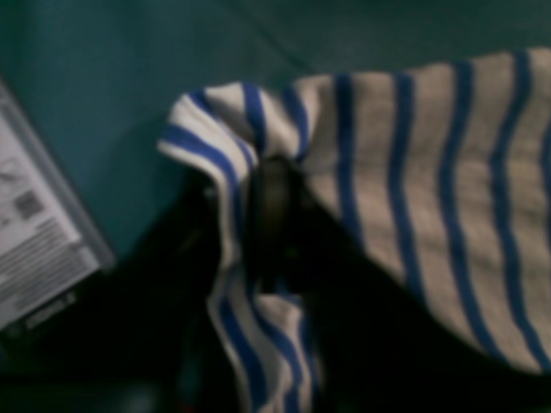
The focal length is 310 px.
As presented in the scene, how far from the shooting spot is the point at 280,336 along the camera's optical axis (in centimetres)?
9.6

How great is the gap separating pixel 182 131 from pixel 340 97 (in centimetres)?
4.9

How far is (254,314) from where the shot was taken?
98 mm

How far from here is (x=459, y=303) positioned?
0.104 m

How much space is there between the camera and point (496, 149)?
102 millimetres

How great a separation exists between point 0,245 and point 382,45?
142 mm

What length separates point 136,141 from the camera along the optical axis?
108mm

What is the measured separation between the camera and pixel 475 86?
3.82 inches

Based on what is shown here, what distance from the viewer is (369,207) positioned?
0.328 ft

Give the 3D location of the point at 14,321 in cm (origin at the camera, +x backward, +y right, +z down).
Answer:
(-9.8, -8.8, 3.9)

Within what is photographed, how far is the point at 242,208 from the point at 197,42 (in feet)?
0.198

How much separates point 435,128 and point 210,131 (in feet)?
0.226

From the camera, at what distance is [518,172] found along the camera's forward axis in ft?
0.337

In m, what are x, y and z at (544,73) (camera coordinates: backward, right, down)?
(-0.096, 0.078, -0.039)

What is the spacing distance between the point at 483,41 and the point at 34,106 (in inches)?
6.13

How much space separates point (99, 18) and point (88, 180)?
5.6 cm

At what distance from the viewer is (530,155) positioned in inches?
4.03

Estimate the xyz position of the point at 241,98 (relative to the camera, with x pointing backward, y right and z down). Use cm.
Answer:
(-9.3, -1.0, -3.2)
